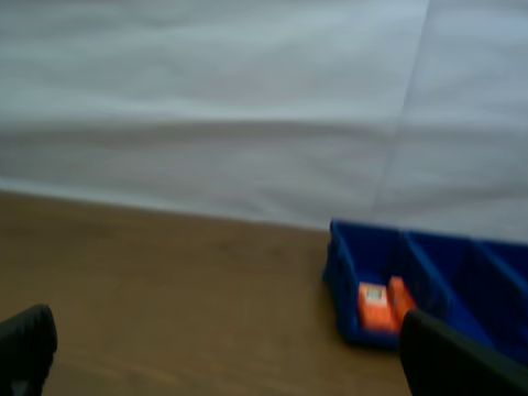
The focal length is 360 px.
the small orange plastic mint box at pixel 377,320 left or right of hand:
Right
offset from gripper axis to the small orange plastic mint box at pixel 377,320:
Right by 16 centimeters / down by 23 centimeters
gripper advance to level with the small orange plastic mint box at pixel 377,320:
24 centimeters
